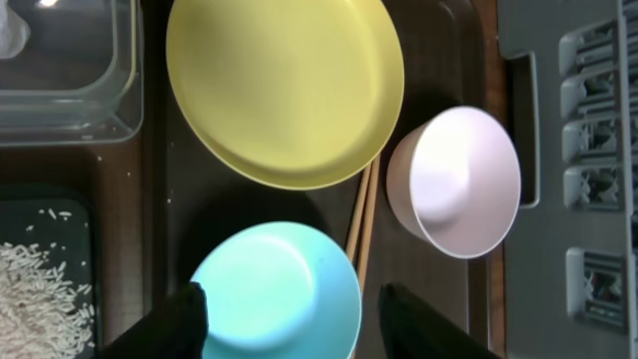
Query: How far must you still advance to be level with the small cup?
Result: 22.5 cm
Query: Robot self-check: advance 4 cm in gripper direction; still short of the rice at (14, 326)? Reply YES or NO.
Result: YES
Query: Which way is the small cup from the gripper, left or right?
Result: right
Query: From fingertips to the light blue bowl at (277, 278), what's the distance?
Result: 17.6 cm
Query: Looking through the gripper camera, what's the vertical distance between the gripper's aim line and the rice at (14, 326)?
Result: down by 9.3 cm
Query: On which side, left or right, of the fingers is the rice at (14, 326)?
Result: left
